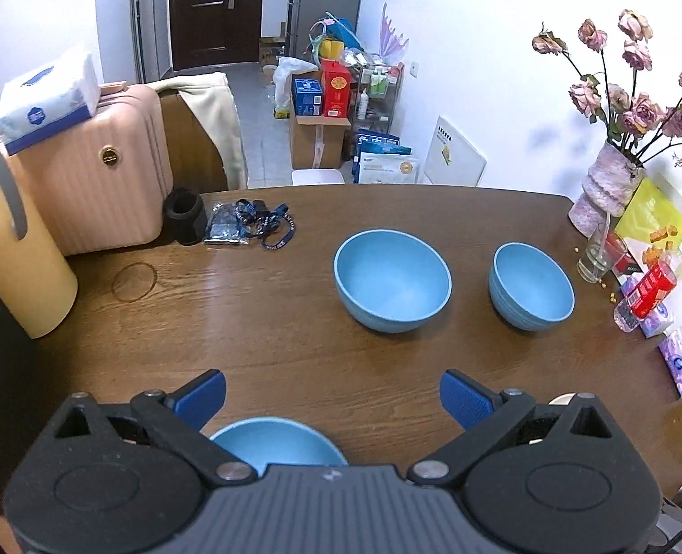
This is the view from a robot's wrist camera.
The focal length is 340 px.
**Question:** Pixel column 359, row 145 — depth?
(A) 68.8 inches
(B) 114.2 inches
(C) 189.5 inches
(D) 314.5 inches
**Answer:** (A)

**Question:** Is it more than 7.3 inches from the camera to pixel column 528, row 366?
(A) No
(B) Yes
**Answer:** (B)

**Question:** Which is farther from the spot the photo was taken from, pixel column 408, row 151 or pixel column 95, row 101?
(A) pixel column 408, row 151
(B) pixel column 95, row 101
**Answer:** (A)

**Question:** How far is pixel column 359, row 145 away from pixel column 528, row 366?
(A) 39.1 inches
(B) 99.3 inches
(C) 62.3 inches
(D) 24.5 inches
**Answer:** (C)

